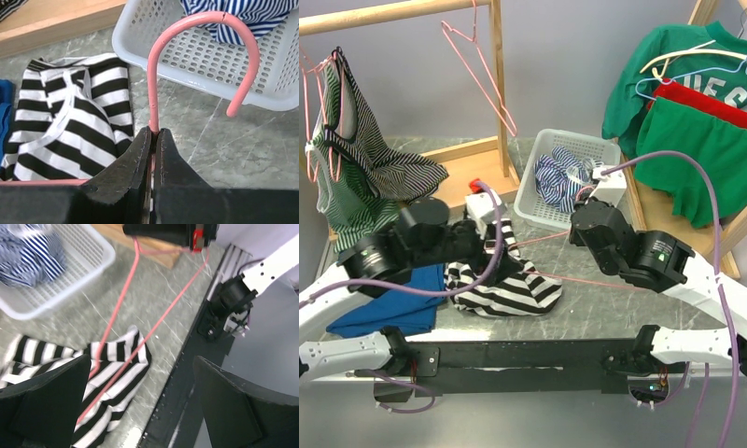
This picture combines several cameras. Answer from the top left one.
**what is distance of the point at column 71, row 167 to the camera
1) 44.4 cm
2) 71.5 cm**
1)

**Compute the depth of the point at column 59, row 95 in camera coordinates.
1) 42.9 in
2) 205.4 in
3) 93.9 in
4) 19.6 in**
4)

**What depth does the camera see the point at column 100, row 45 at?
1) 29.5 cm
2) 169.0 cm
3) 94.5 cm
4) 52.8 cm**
4)

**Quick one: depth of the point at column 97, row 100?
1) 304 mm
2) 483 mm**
2)

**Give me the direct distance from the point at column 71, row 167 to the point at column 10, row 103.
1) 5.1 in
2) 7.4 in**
2)

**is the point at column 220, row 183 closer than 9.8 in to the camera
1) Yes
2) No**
2)

